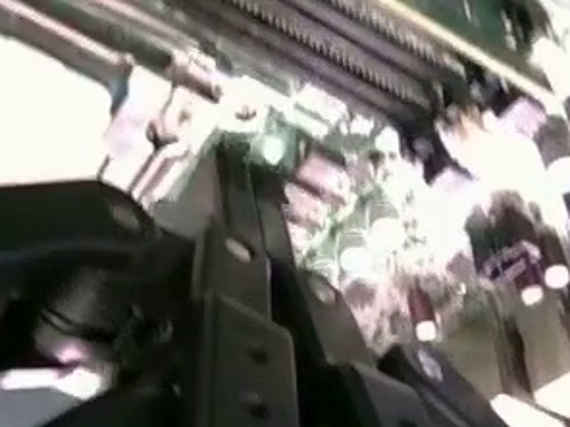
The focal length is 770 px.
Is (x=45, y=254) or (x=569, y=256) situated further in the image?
(x=569, y=256)

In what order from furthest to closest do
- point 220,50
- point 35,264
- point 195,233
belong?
point 220,50
point 195,233
point 35,264

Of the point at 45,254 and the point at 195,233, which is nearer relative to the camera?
the point at 45,254

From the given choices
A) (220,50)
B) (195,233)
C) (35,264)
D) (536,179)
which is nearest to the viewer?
(35,264)

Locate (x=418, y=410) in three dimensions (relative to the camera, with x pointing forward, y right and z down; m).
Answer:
(0.097, 0.016, 0.024)

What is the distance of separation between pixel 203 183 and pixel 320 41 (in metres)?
0.040

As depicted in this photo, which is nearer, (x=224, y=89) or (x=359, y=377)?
(x=359, y=377)

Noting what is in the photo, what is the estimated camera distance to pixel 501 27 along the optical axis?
141mm

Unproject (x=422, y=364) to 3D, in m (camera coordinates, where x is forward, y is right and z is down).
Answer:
(0.120, 0.021, 0.023)

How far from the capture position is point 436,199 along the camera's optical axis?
19.2 cm

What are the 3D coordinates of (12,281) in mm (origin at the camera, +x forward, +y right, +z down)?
(92, -34, 9)

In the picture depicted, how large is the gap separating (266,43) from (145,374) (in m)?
0.087

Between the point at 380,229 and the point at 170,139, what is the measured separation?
0.180 ft

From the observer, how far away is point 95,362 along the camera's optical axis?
0.349 ft

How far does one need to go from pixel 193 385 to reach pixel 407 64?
102mm

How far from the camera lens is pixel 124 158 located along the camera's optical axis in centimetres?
17.7

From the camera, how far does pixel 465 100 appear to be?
6.36 inches

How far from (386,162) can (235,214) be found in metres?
0.062

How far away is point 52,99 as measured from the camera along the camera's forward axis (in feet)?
0.539

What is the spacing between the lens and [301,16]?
15.7cm

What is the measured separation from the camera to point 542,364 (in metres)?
0.202

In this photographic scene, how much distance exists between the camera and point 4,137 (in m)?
0.171

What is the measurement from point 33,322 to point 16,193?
0.061ft
